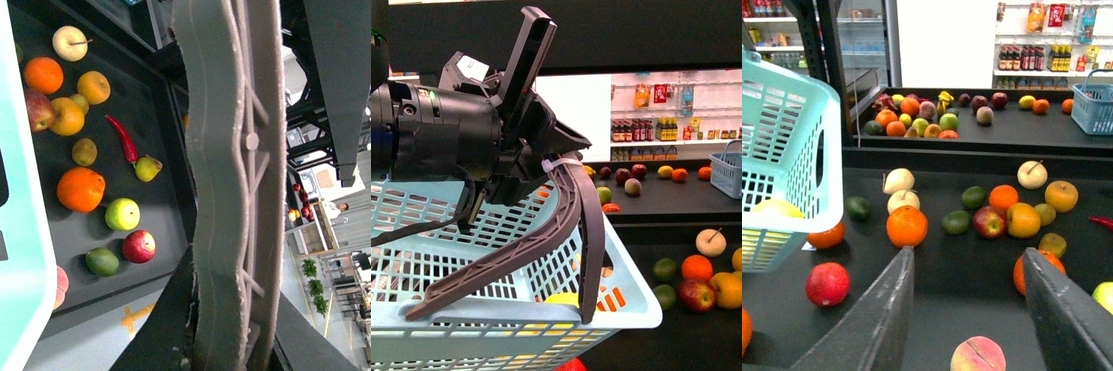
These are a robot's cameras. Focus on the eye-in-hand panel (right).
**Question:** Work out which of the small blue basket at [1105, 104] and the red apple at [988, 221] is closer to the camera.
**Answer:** red apple

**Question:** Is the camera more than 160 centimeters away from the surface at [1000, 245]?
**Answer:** no

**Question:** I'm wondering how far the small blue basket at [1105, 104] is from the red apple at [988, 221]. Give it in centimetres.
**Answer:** 101.7

